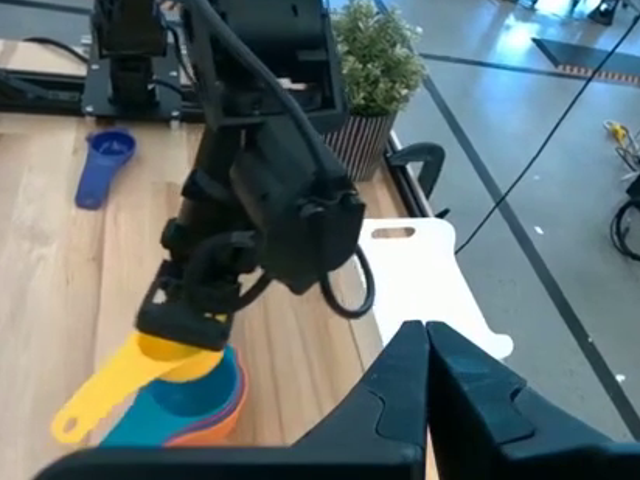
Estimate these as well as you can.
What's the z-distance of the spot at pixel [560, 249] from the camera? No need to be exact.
Maybe 208 centimeters.
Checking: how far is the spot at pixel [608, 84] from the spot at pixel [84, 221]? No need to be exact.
I'd say 386 centimeters.
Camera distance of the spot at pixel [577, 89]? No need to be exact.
The spot at pixel [577, 89] sits about 328 centimeters away.
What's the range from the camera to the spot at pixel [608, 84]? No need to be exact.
Around 345 centimeters.
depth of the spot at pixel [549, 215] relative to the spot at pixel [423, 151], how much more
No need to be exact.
It's 146 centimeters farther away.
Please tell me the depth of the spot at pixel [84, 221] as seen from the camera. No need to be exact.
I'd say 61 centimeters.
